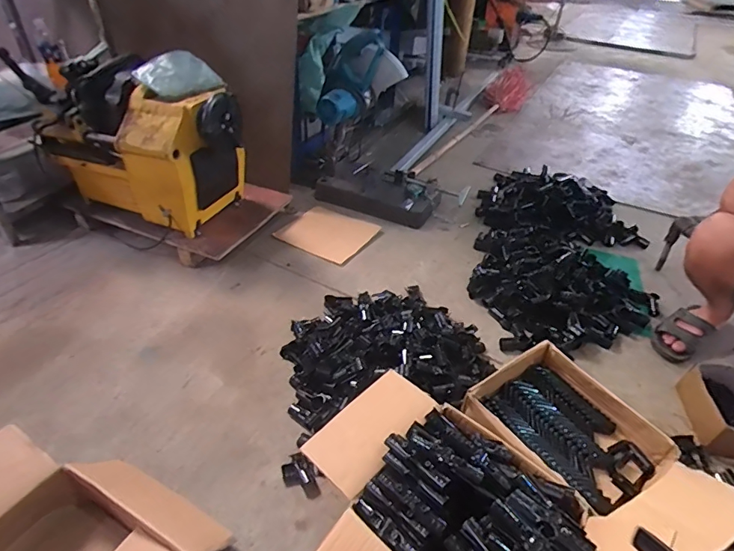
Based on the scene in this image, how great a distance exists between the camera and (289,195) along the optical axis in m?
1.65

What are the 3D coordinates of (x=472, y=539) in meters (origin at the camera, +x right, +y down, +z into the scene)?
(0.164, 0.411, 0.708)

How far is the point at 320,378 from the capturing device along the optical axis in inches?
42.06

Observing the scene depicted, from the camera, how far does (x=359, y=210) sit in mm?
1690

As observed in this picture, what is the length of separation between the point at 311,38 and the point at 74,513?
1.66 meters

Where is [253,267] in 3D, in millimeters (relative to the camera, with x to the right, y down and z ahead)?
(-354, -24, 1416)

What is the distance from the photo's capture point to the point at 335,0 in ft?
5.68

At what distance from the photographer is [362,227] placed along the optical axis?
1603 mm

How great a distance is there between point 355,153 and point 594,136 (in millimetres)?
1359

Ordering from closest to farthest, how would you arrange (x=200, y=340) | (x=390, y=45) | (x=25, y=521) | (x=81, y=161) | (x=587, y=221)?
(x=25, y=521) < (x=200, y=340) < (x=81, y=161) < (x=587, y=221) < (x=390, y=45)

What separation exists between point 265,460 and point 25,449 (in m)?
0.42

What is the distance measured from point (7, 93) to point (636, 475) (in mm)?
1914

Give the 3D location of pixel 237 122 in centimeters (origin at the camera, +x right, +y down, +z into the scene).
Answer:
(-38.1, -45.0, 133.7)

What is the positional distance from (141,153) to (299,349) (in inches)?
26.78

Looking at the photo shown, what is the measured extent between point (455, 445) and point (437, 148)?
167.1 centimetres

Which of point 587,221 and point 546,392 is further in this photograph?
point 587,221

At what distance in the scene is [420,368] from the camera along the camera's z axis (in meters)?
1.06

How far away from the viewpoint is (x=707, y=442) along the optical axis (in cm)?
100.9

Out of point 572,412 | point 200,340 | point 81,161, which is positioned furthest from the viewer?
point 81,161

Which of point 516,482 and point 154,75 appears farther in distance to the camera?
point 154,75

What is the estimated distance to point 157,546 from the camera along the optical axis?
720 mm

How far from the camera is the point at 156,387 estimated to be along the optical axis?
105.8 centimetres

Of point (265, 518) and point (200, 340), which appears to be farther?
point (200, 340)
